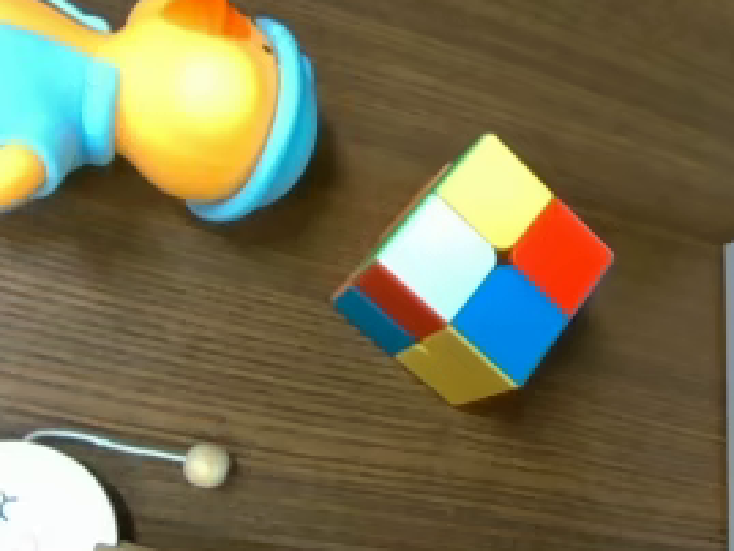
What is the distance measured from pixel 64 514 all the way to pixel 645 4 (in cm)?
26.1

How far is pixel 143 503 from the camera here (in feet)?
0.80

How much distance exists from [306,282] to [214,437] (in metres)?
0.05

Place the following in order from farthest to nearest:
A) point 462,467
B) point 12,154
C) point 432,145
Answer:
1. point 432,145
2. point 462,467
3. point 12,154

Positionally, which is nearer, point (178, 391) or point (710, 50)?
point (178, 391)

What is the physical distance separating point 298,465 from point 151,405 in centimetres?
4.3

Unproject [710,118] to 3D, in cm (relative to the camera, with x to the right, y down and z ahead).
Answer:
(13.2, -6.1, 32.7)

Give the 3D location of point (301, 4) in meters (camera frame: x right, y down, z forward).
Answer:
(-0.019, -0.084, 0.291)

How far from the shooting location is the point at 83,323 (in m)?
0.25

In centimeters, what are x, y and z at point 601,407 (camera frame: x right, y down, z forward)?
(7.8, 4.4, 28.6)

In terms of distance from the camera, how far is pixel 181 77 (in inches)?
8.67

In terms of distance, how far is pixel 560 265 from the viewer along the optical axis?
236mm

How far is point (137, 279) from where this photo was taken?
0.26 metres

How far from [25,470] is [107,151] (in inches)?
3.14

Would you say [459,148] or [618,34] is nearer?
[459,148]

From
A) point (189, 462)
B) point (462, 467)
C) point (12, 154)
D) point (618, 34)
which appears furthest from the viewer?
point (618, 34)

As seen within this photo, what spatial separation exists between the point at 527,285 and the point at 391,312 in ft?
0.12

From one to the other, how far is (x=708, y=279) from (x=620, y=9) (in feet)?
0.35

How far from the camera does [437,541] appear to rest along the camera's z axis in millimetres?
261

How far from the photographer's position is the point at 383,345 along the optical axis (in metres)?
0.27

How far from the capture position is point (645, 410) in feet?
0.95

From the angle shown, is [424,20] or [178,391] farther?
[424,20]

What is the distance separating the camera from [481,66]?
30.4cm
